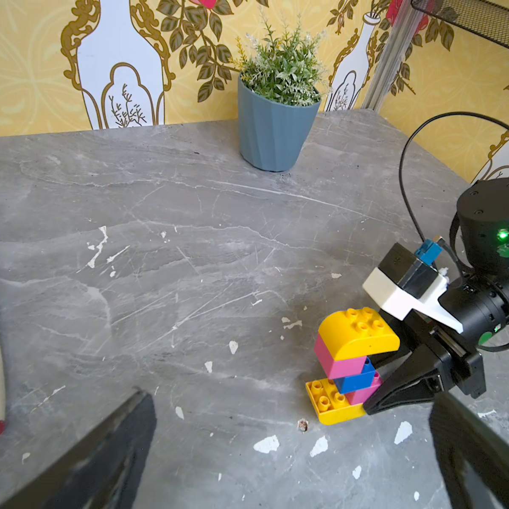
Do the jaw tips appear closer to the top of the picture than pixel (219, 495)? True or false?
True.
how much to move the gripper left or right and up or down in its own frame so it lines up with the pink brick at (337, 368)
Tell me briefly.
Shift 3.7 cm to the right and 8.5 cm down.
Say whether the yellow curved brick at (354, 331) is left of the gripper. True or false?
False.
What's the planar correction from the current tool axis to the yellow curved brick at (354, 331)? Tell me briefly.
Go 4.9 cm to the right and 5.9 cm down.
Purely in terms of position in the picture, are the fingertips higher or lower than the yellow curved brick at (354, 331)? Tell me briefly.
In the picture, the fingertips appear lower than the yellow curved brick at (354, 331).
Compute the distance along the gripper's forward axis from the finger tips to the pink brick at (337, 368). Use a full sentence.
Ignoring sideways offset, the pink brick at (337, 368) is ahead of the fingertips along the gripper's pointing direction by 9.0 cm.
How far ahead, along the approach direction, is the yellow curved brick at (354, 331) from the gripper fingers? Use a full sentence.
The axial distance from the jaws to the yellow curved brick at (354, 331) is 9.9 cm.
